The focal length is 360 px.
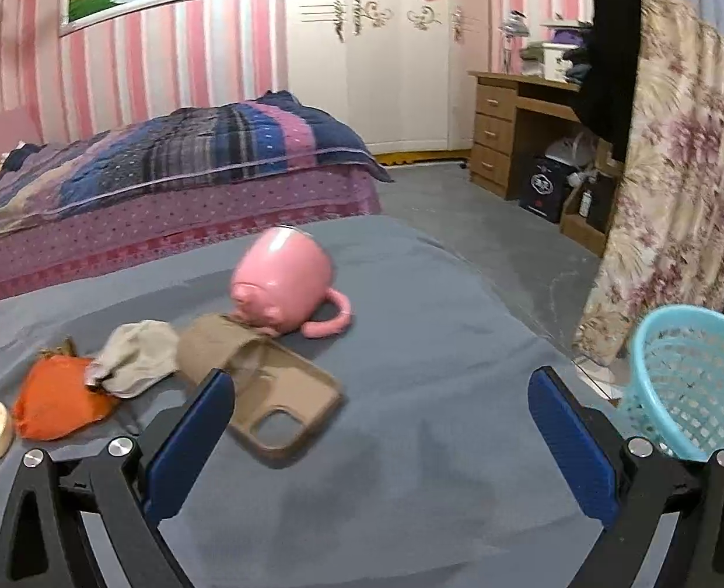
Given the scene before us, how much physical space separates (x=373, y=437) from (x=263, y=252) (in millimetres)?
163

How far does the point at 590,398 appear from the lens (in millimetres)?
225

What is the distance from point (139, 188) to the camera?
0.849 meters

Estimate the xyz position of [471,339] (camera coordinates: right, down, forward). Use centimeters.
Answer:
(8.7, 3.8, 28.0)

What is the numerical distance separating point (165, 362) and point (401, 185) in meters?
2.043

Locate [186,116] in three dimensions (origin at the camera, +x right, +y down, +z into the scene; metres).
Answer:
(-1.033, -1.008, 1.731)

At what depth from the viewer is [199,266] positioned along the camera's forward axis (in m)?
0.364

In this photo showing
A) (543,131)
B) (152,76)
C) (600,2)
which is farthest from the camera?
(152,76)

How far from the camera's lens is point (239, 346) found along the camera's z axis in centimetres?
23.1

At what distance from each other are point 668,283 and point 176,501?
105.9 cm

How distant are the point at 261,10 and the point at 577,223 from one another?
266.6 cm

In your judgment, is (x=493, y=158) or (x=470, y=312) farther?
(x=493, y=158)

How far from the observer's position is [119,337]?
0.839 ft

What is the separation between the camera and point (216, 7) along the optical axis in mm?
1929

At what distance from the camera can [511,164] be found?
1799 mm

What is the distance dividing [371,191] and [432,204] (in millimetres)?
913

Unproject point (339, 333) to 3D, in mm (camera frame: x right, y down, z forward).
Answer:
(-19, 33, 298)

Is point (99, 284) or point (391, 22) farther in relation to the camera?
point (391, 22)

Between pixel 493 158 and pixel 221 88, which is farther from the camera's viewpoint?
pixel 221 88

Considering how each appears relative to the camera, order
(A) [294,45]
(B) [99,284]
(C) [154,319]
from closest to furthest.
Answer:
(C) [154,319] → (B) [99,284] → (A) [294,45]

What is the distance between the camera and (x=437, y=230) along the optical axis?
1.603 m

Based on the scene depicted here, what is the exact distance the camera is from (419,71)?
2186 mm

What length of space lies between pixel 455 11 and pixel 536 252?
196.6 cm
